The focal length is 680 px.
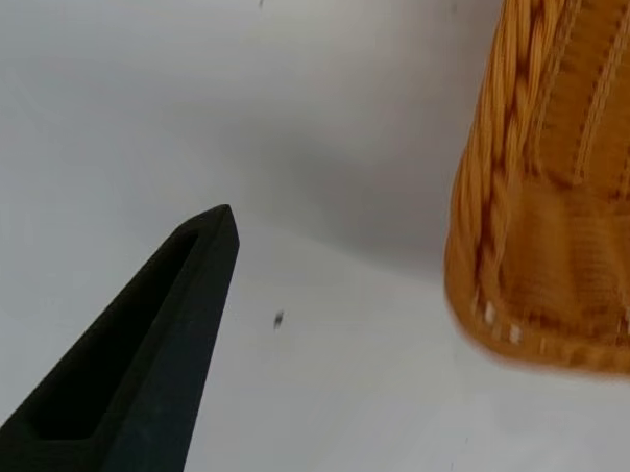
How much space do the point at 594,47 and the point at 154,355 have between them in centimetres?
22.1

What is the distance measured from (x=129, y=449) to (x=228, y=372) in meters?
0.215

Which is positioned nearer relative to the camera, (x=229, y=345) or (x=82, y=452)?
(x=82, y=452)

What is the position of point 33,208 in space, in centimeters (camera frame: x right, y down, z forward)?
(-9.9, -1.0, 26.8)

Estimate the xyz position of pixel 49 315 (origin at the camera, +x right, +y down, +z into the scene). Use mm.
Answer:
(-99, 31, 283)

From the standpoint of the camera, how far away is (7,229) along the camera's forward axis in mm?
271

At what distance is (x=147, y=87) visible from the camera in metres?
0.254

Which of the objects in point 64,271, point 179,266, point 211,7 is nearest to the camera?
point 179,266

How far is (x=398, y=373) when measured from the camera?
0.971 feet

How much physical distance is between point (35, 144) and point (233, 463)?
6.06 inches

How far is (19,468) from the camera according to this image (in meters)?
0.076

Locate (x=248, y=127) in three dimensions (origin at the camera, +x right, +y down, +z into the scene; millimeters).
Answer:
(-23, -40, 259)

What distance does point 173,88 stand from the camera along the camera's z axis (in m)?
0.254

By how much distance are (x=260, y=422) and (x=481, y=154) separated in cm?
17.4

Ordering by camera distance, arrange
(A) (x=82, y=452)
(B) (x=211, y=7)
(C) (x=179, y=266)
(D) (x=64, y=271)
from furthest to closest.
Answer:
1. (D) (x=64, y=271)
2. (B) (x=211, y=7)
3. (C) (x=179, y=266)
4. (A) (x=82, y=452)

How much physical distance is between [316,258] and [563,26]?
0.435 ft

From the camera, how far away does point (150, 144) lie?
0.261 metres

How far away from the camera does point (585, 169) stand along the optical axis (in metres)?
0.263

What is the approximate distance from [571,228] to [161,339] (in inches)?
7.51

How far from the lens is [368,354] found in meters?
0.292

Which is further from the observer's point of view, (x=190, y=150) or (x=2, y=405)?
(x=2, y=405)

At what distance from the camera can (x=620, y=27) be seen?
0.244m
